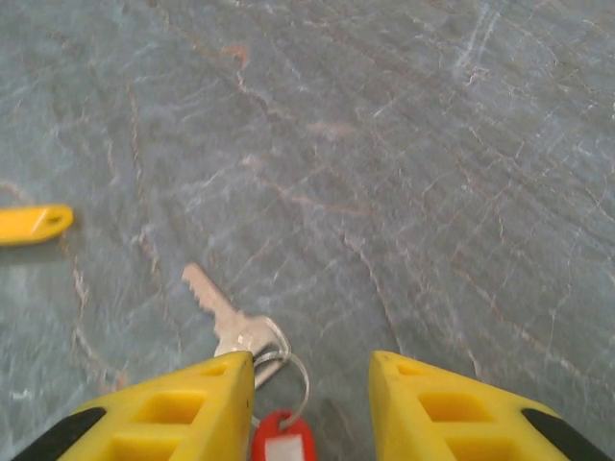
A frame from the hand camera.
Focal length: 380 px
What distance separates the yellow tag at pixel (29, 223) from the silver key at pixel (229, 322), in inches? Looks like 3.4 in.
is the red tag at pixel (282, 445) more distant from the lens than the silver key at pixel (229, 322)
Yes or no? no
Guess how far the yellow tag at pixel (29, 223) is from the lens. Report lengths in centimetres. The yellow tag at pixel (29, 223) sits about 14.3 cm away.
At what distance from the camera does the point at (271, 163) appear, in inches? 7.0 in or so.
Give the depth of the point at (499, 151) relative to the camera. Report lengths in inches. Approximately 7.6 in.
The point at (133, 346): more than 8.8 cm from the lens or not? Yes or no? yes
